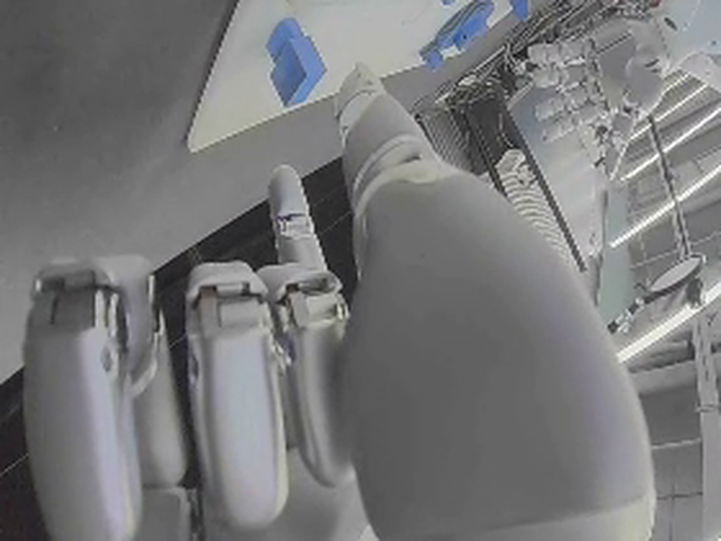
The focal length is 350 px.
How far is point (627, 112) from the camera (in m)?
0.332
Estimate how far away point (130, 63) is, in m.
0.101
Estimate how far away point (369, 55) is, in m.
0.243
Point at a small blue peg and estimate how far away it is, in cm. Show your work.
Location: (292, 60)
Opposite edges: (272, 71), (316, 49)
Size in pixels = sqrt((316 - 272)^2 + (71 - 49)^2) = 49 px
Physical size ≈ 2.0 cm
Depth = focal length * physical size / size in pixels = 350 * 2.0 / 49 = 14.3 cm
